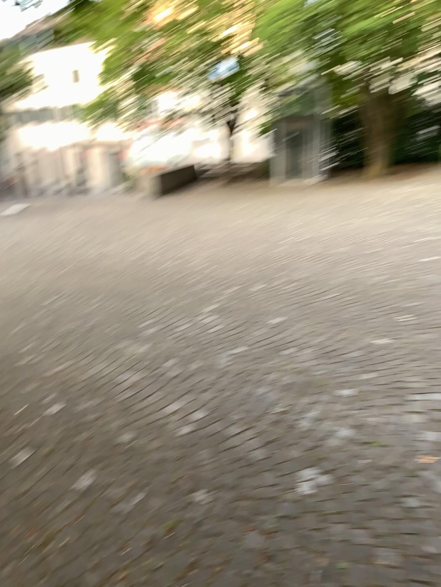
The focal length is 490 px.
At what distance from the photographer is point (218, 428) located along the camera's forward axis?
115 inches

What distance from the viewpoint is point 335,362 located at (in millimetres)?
3605

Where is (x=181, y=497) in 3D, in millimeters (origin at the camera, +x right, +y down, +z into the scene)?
(-196, 1009, 2395)

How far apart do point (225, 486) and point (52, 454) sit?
3.60ft

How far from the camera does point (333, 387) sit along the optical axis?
3238mm

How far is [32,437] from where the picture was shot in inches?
121

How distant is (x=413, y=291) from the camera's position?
4953 millimetres

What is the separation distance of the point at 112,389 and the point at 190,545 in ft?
5.35

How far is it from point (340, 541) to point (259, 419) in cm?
100

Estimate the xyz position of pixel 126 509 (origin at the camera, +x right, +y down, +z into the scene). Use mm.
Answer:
(-460, 1053, 2367)

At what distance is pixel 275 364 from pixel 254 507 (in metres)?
1.50

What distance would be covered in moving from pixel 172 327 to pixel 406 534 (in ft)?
9.86

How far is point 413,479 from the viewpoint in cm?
233

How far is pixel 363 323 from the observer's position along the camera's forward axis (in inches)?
169

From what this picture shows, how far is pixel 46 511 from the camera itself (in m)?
2.43

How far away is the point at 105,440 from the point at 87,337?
1.85 meters

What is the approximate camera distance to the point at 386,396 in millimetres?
3045

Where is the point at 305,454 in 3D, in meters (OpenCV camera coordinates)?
(0.45, 0.86, 2.60)
